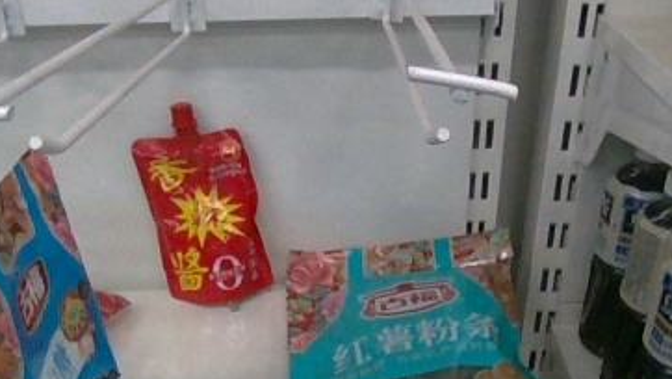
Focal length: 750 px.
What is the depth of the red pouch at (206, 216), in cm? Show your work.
True size ≈ 17.8 cm
Endpoints: (175, 104), (230, 301)
Size in pixels = sqrt((230 - 175)^2 + (301 - 104)^2) = 205 px
Distance from the camera = focal length * true size / size in pixels = 750 * 17.8 / 205 = 65.1 cm
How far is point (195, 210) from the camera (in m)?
0.641
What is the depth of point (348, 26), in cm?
58.7
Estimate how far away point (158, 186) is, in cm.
63.2
